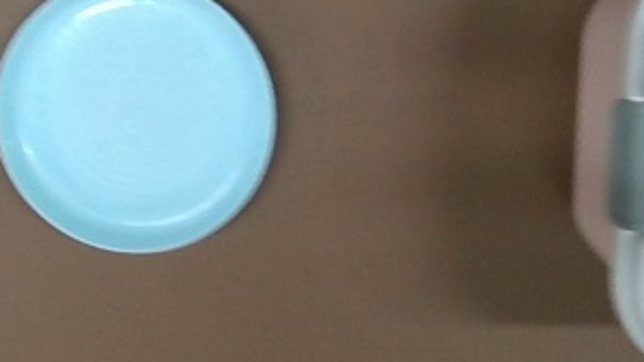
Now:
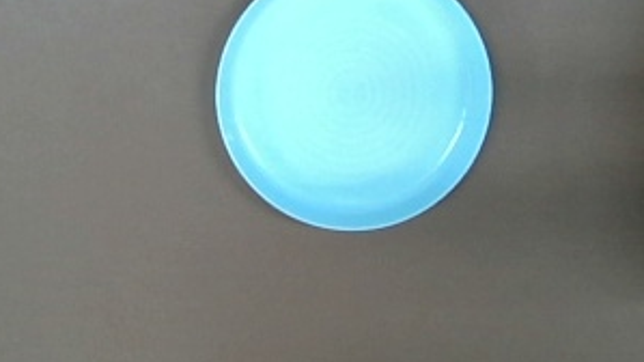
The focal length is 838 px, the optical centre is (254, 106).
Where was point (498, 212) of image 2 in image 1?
[291, 233]
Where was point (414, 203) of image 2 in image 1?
[201, 225]
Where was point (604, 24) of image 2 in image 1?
[395, 43]
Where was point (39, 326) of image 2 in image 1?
out of view
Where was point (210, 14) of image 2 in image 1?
out of view
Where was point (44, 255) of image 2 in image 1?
out of view
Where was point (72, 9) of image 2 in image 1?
out of view
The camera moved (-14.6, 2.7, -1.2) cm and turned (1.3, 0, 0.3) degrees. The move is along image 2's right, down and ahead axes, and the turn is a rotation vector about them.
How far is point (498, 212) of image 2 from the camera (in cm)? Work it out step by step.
In image 1: (291, 233)
Lens distortion: small
With the camera's turn undone = (291, 233) rotated by (-1.3, 0, -0.3) degrees = (292, 252)
Shift in x = 292 - 498 = -206 px
Pixels from centre = 292 - 254 = 38 px
Depth = (focal length * move right - pixels from centre * move ahead) / shift = (838 * (-14.6) - 38 * (-1.2)) / (-206) = (-12234.8 - (-45.6)) / (-206) = -12189.2 / (-206) = 59.2 cm
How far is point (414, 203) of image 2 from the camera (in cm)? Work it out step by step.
In image 1: (201, 225)
Lens distortion: small
With the camera's turn undone = (201, 225) rotated by (-1.3, 0, -0.3) degrees = (201, 245)
Shift in x = 201 - 414 = -213 px
Pixels from centre = 201 - 254 = -53 px
Depth = (focal length * move right - pixels from centre * move ahead) / shift = (838 * (-14.6) - (-53) * (-1.2)) / (-213) = (-12234.8 - 63.6) / (-213) = -12298.4 / (-213) = 57.7 cm
